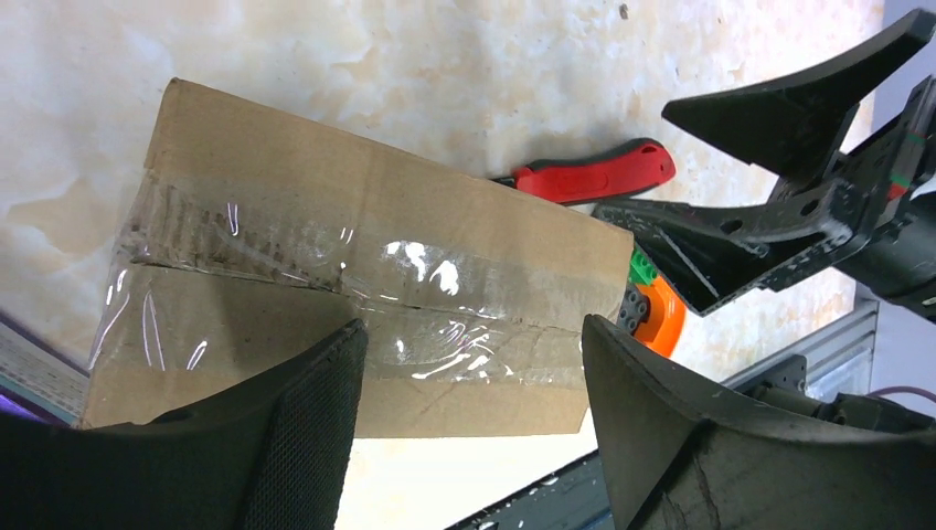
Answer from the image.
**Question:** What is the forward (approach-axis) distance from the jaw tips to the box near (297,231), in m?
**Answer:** 0.009

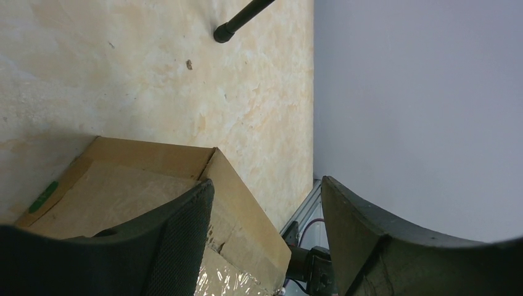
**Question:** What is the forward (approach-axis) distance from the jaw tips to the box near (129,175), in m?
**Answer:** 0.010

